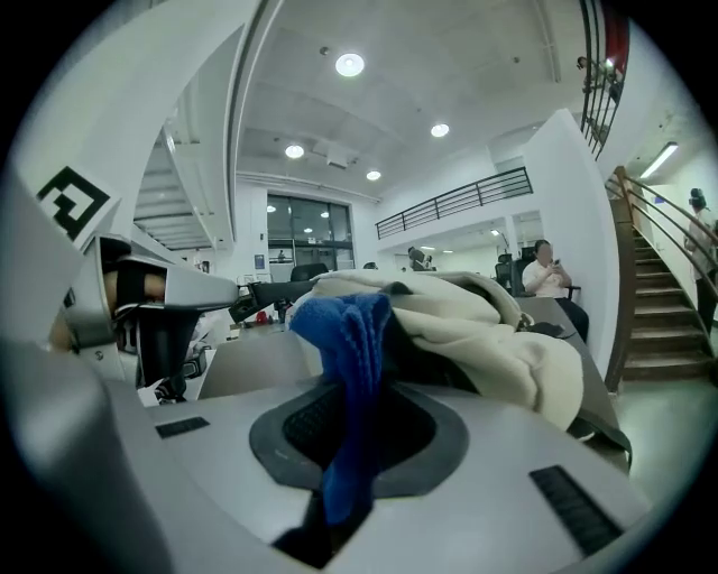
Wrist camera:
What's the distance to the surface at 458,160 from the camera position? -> 4.50 meters
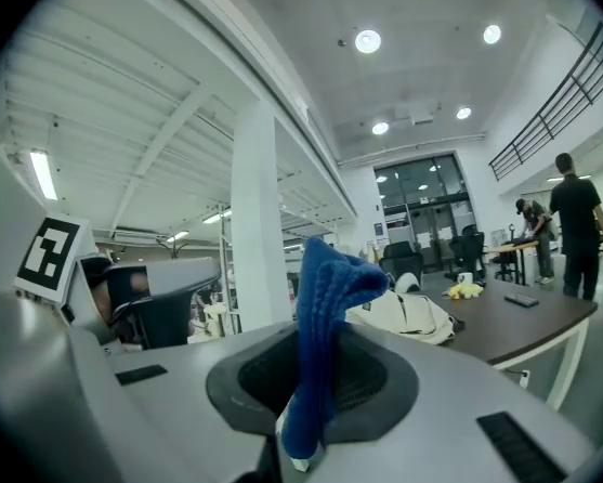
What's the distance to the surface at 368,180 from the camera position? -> 5.77 meters
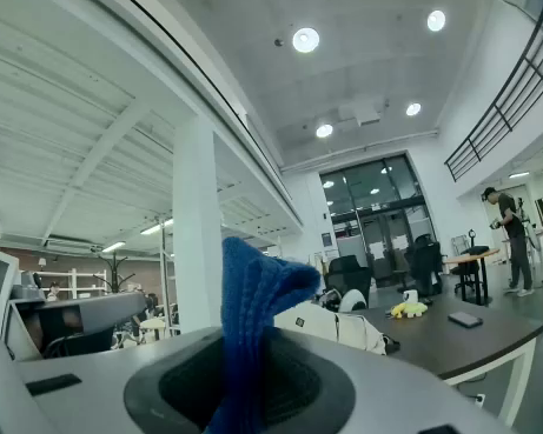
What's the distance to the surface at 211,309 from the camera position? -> 0.85 meters
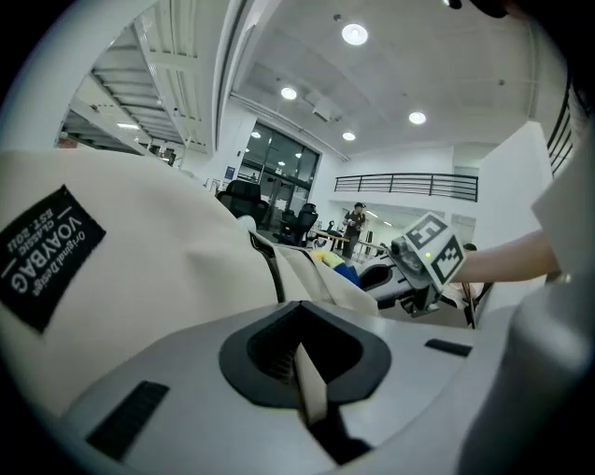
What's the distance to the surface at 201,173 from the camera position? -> 4.07 meters
